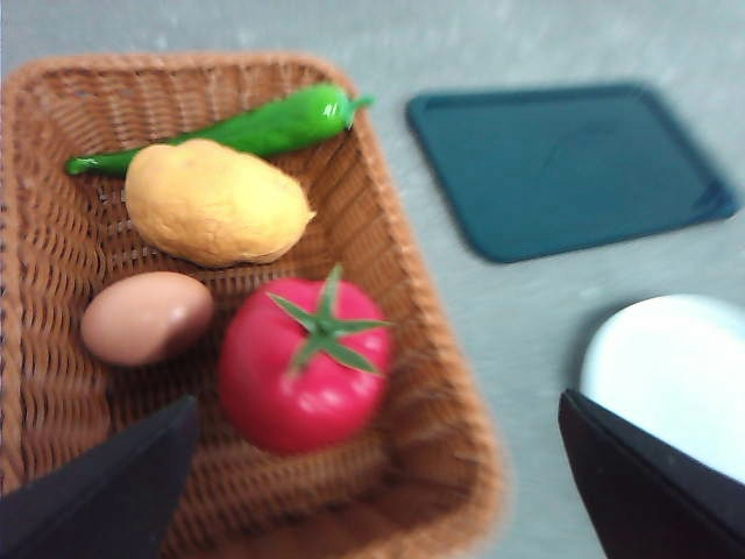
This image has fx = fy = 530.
Right or left: which direction should I push the green pepper seen at (250, 131) to close its gap with the photo's centre line?
right
Told to pick the object farther right in the photo, which should the robot choose: the egg seen at (147, 318) or the red tomato seen at (305, 375)?
the red tomato
In a Cartesian frame with y pointing up over the image, would subtracting the y of the green pepper seen at (250, 131) from the y of the egg seen at (147, 318) give a negative or positive number?
negative
